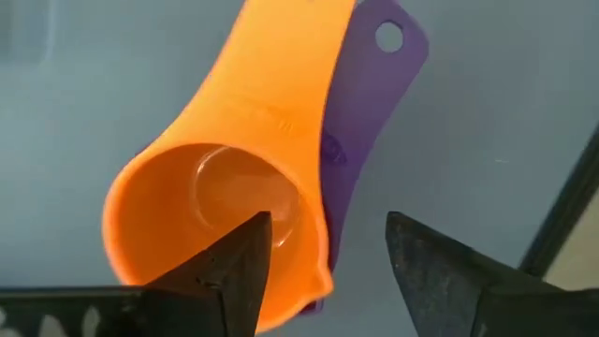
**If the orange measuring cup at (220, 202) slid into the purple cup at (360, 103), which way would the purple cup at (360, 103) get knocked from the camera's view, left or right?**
right

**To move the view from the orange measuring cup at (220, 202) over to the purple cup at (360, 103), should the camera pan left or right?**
right

